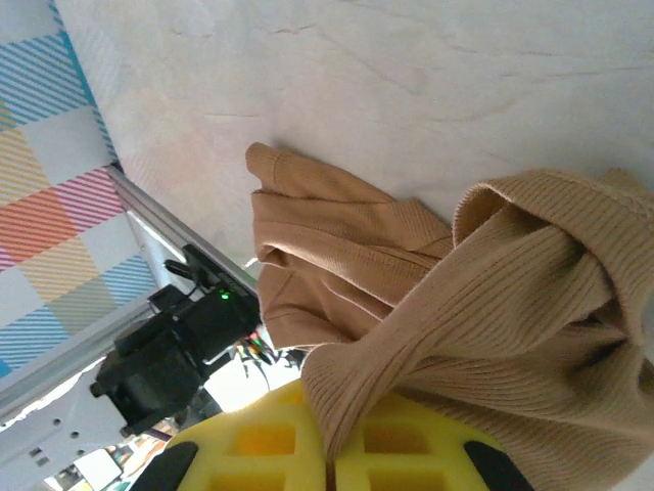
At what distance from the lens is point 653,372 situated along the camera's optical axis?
0.134 meters

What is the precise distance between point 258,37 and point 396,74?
0.296 feet

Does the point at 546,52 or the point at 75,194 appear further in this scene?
the point at 75,194

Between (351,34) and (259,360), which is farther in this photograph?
(259,360)

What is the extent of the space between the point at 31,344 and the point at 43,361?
4.4 cm

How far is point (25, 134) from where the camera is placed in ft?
1.611

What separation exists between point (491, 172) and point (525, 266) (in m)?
0.082

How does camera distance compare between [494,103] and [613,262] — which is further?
[494,103]

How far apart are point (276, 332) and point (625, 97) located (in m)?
0.231

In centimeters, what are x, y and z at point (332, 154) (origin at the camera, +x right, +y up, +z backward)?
(0.6, 5.0, -21.7)

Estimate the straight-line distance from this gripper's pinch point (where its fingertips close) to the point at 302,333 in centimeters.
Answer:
17.4

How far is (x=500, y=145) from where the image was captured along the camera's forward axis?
0.148 m

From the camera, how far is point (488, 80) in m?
0.139

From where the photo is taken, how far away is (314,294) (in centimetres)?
26.4

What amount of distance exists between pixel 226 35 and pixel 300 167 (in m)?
0.087

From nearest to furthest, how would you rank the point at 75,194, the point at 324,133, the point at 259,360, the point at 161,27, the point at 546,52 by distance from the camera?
the point at 546,52 < the point at 324,133 < the point at 161,27 < the point at 259,360 < the point at 75,194

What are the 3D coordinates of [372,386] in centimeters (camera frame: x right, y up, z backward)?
(0.9, -2.4, -7.0)

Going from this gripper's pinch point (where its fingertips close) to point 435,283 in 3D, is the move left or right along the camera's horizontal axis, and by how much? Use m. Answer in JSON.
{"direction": "right", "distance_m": 0.023}

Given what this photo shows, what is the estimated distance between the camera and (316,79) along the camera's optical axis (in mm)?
198

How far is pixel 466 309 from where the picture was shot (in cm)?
7.9

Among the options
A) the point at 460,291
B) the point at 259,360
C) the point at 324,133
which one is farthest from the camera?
the point at 259,360

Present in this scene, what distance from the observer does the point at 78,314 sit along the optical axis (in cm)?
65.7

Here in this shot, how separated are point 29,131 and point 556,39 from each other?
578mm

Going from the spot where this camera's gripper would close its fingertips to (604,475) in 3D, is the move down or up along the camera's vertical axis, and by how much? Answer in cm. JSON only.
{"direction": "down", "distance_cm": 3.2}

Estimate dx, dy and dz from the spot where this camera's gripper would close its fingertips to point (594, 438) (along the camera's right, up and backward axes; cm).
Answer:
(7.6, -2.0, -2.1)

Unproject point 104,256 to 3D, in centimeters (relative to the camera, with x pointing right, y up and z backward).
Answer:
(-35.2, -1.5, -64.6)

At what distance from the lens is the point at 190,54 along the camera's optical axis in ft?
0.875
